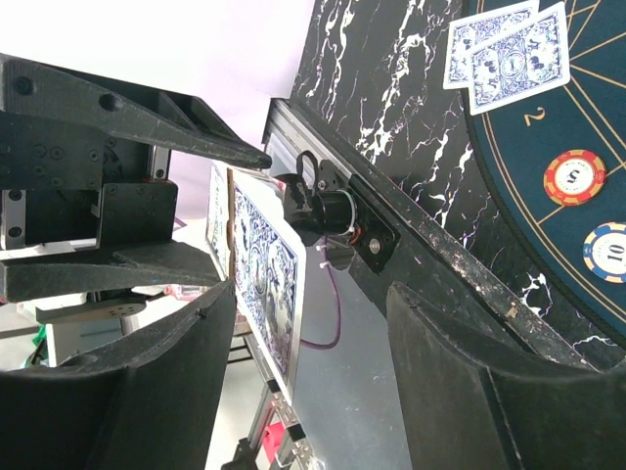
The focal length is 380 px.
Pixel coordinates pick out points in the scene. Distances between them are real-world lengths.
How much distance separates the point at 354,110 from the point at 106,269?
0.41 meters

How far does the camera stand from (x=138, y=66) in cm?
59.5

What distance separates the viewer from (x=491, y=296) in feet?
1.24

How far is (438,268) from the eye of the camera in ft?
1.42

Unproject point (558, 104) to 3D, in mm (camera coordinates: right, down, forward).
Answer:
(195, -107, 302)

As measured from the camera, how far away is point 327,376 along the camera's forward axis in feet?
2.15

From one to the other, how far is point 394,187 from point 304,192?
4.42 inches

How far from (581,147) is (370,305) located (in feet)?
1.06

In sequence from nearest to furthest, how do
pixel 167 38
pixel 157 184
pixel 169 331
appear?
pixel 169 331
pixel 157 184
pixel 167 38

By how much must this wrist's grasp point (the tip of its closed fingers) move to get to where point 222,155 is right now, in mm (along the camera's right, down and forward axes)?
(-44, -62, 43)

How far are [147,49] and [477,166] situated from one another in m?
0.52

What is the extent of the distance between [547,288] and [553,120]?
139 millimetres

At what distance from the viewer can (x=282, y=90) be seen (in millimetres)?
723

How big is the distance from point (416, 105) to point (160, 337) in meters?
0.42

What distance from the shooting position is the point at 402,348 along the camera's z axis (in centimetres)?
12.3

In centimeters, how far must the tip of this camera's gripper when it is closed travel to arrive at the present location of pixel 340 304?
46.0

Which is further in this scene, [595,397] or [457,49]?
[457,49]

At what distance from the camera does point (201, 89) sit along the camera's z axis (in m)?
0.66

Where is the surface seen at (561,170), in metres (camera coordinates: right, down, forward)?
(0.194, -0.053, 0.296)

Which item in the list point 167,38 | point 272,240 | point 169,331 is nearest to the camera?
point 169,331

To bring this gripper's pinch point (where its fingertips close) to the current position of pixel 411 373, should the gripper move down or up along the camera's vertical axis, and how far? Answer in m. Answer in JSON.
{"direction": "down", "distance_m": 0.020}

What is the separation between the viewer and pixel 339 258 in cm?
59.2

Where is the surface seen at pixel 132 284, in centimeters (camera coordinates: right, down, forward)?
(-10.2, 2.6, 21.4)

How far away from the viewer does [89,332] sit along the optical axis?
7.762ft

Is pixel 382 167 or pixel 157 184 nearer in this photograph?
pixel 157 184

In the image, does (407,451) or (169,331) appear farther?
(407,451)

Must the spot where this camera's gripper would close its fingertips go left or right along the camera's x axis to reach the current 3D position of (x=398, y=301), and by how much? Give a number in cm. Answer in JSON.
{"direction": "right", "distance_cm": 3.0}
